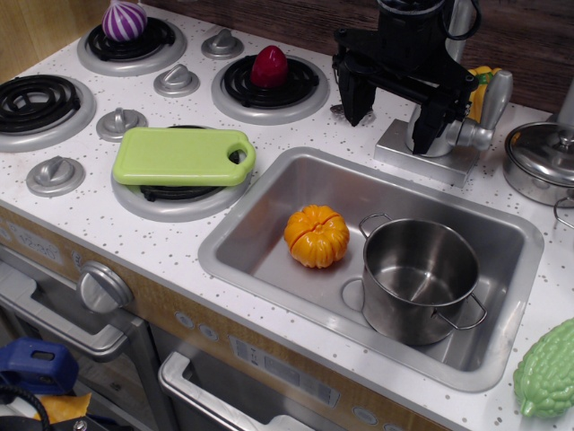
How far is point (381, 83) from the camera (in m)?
0.370
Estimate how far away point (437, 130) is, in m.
0.356
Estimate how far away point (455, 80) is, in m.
0.333
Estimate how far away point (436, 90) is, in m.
0.355
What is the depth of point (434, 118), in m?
0.348
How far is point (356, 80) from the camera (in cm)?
37.2
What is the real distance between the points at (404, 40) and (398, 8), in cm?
2.5
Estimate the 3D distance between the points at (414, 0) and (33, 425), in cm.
30.0
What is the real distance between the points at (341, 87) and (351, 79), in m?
0.013
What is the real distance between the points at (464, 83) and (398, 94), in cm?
4.9
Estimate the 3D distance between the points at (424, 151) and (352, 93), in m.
0.064
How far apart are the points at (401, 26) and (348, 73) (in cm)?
5.8
